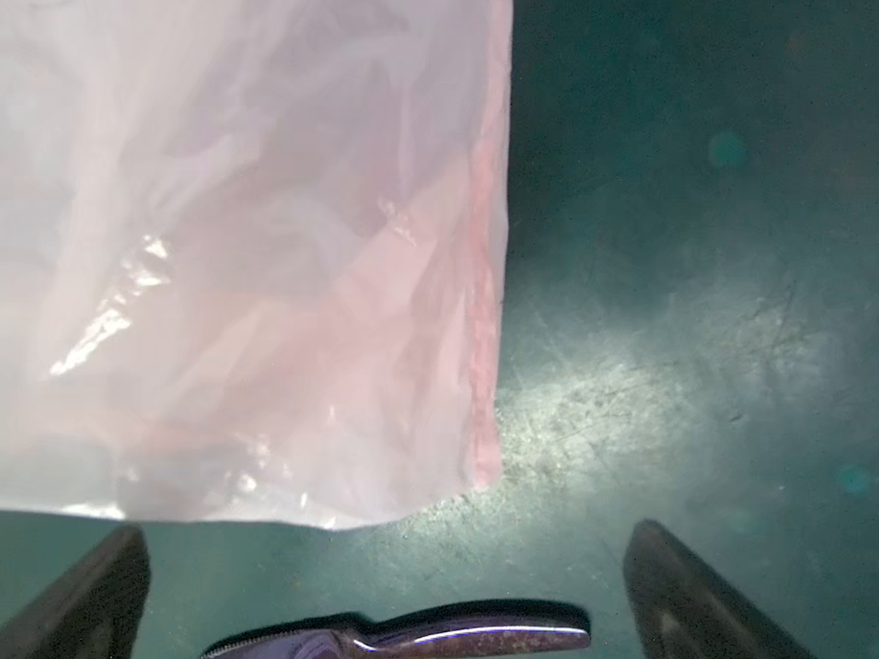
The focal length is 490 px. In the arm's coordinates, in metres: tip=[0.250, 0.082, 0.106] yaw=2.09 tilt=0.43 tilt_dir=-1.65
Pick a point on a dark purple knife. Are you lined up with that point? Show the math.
Dark purple knife: at (391, 645)
Spot straight below the gripper: (466, 358)
Error right in the image ~ -0.028 m
Error up in the image ~ -0.134 m
Image right, in the arm's axes = (cos(yaw), sin(yaw)) = (cos(2.09), sin(2.09)) = (-0.496, 0.868)
Image up, in the arm's axes = (-sin(yaw), cos(yaw)) = (-0.868, -0.496)
Move = error right * image right + error up * image up = -0.028 * (-0.496, 0.868) + (-0.134) * (-0.868, -0.496) = (0.130, 0.042) m
Goal = tip + move = (0.250, 0.082) + (0.130, 0.042) = (0.380, 0.124) m
Distance to move = sqrt(0.130**2 + 0.042**2) = 0.137 m
Lined up (within 0.02 m)? 0.137 >= 0.02, so no
